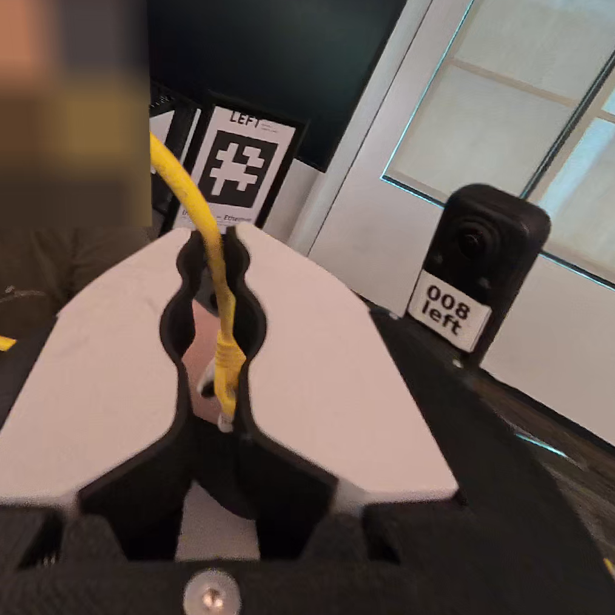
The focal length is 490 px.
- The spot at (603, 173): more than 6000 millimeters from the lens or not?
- no
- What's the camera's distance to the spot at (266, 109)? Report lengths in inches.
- approximately 36.0 inches
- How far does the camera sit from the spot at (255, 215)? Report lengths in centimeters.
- approximately 106.7 centimeters
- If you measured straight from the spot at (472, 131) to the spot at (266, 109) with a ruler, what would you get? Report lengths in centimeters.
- approximately 217.5 centimeters
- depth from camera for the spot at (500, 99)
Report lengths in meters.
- approximately 2.701 meters
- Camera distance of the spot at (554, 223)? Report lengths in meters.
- approximately 2.781 meters
